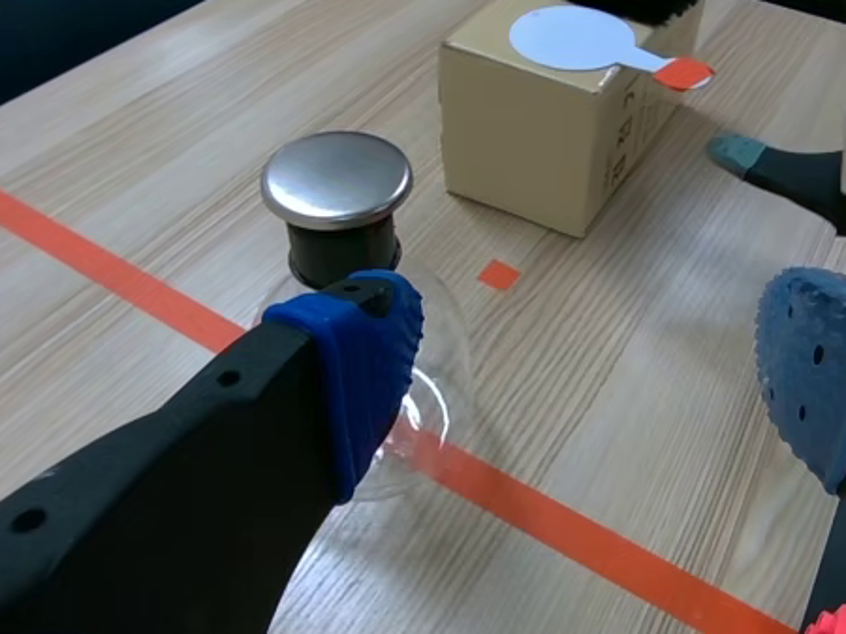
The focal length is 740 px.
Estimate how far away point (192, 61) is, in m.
0.564
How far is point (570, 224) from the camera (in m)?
0.441
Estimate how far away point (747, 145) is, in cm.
38.6
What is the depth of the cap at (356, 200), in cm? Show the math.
Physical span ≈ 4.2 cm
Endpoints: (283, 220), (412, 185)
Span in pixels = √((412 - 283)² + (220 - 185)²) = 134 px
Distance from the camera = focal length × physical span / span in pixels = 740 × 4.2 / 134 = 23.2 cm
